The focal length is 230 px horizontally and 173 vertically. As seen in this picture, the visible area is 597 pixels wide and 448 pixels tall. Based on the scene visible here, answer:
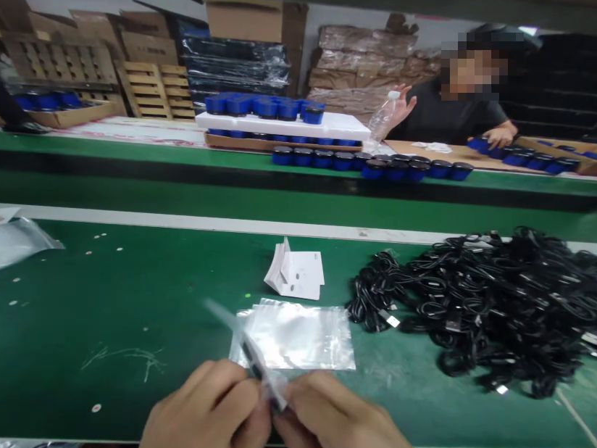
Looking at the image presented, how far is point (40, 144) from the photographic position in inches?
24.17

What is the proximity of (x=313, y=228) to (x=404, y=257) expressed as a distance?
166 mm

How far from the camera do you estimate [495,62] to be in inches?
27.70

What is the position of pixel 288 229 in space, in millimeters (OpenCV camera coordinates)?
(-18, 11, 411)

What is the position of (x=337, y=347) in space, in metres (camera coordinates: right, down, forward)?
(0.043, 0.181, 0.257)

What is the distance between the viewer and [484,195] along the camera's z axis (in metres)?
0.783

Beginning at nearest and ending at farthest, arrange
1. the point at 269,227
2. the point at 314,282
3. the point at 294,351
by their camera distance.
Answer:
the point at 294,351 < the point at 314,282 < the point at 269,227

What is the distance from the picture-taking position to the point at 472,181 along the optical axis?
0.731 meters

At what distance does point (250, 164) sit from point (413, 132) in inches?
32.25

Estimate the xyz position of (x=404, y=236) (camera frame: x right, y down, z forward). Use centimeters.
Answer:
(20.1, 3.1, 43.4)

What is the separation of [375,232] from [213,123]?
624mm

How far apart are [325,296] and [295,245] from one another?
0.117 meters

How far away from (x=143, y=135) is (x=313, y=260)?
793 millimetres

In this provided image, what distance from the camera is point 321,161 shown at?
670 mm

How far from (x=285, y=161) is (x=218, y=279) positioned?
49.3cm

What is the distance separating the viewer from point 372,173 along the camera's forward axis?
64.9 centimetres

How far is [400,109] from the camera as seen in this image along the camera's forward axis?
29.66 inches

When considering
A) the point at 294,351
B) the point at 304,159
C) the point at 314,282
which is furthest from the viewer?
the point at 304,159

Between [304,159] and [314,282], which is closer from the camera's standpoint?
[314,282]

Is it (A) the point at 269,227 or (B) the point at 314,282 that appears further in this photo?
(A) the point at 269,227

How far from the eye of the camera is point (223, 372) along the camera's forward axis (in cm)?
17.0

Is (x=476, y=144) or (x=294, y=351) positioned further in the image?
(x=476, y=144)

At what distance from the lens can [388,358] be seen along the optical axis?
0.262 m
